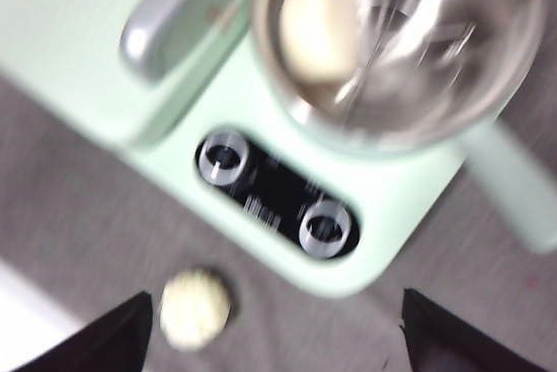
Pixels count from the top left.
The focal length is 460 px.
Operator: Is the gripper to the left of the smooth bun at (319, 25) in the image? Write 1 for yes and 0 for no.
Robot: 1
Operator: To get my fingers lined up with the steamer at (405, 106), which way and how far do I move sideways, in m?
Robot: 0.08 to the right
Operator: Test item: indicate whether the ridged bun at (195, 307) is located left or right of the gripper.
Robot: left
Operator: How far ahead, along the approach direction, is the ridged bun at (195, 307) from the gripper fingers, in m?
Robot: 0.19
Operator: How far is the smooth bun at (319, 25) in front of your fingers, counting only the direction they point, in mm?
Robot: 175
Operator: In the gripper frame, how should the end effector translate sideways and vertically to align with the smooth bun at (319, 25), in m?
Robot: 0.02 to the right and 0.07 up
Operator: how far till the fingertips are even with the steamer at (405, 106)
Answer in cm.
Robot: 17
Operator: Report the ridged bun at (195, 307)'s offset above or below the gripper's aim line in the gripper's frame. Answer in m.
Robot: 0.13 down
